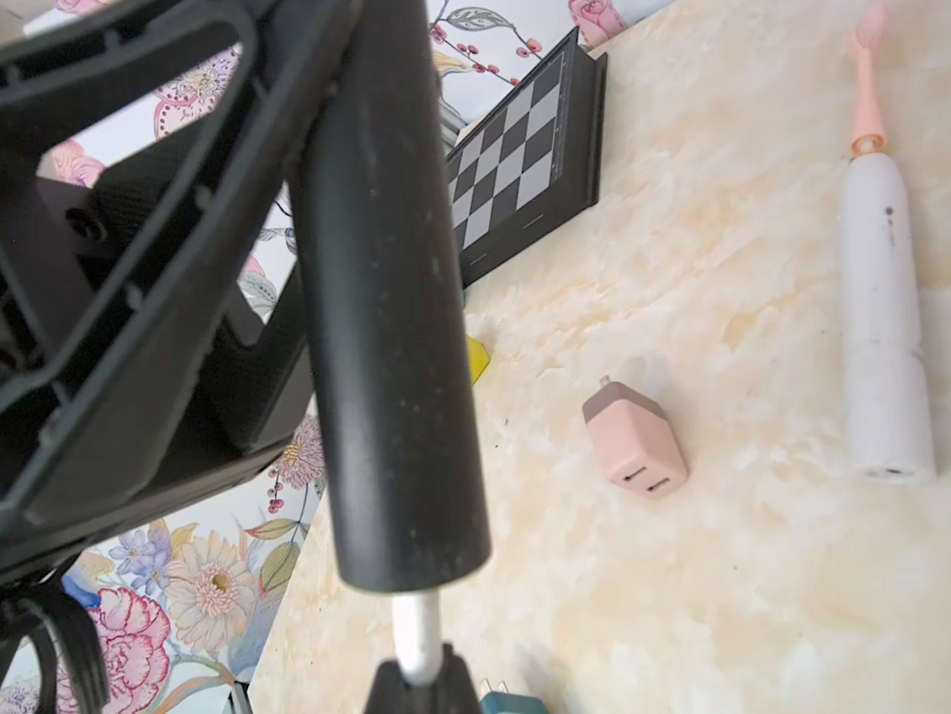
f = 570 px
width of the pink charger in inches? 1.6
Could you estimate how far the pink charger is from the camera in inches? 10.5
